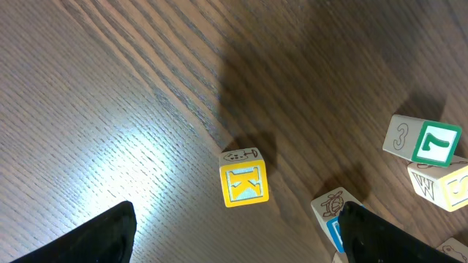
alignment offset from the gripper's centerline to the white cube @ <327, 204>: 7.1 cm to the right, 5.9 cm down.
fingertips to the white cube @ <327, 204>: 11.6 cm.
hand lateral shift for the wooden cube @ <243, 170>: 0.6 cm to the right.
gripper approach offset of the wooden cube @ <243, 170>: 5.7 cm.
